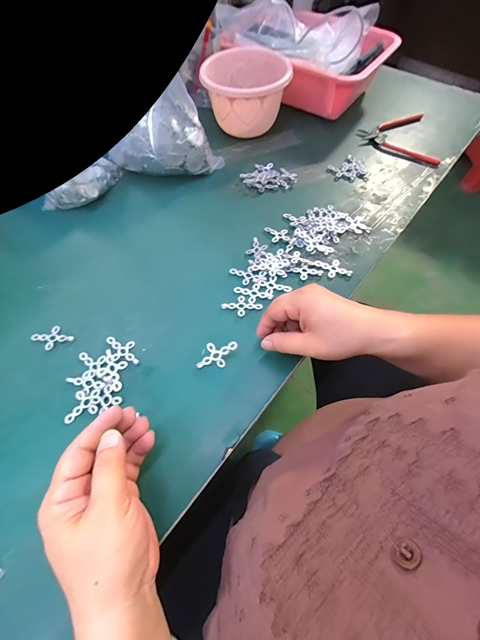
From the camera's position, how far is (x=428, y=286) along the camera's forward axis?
117.8cm

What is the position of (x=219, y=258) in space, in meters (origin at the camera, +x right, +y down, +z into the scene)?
(-0.028, -0.083, 0.371)

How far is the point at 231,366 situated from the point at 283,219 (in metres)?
0.240

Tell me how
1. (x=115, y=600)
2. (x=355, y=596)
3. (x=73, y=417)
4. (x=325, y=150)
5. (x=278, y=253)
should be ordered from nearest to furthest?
(x=355, y=596) < (x=115, y=600) < (x=73, y=417) < (x=278, y=253) < (x=325, y=150)

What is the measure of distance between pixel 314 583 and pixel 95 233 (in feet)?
1.462

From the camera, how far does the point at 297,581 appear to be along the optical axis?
14.9cm

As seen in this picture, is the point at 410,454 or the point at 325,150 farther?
the point at 325,150

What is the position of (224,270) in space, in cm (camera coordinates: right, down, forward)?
(-2.1, -6.6, 36.4)

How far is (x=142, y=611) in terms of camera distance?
0.553 ft

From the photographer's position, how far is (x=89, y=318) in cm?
33.2

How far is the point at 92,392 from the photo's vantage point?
288 millimetres

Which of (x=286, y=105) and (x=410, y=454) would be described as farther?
(x=286, y=105)

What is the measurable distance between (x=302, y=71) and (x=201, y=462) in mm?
604

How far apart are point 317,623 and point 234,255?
1.112 feet

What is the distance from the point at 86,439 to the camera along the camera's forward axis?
204 mm

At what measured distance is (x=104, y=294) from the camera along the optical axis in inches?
13.64

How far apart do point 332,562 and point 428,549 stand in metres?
0.047

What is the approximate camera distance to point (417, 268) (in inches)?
46.93

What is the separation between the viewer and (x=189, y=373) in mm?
300

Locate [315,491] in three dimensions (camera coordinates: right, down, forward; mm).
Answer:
(53, 121, 193)

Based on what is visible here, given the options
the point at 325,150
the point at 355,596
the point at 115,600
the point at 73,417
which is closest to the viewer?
the point at 355,596

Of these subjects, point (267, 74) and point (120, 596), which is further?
point (267, 74)

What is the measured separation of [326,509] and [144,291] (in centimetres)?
29.2
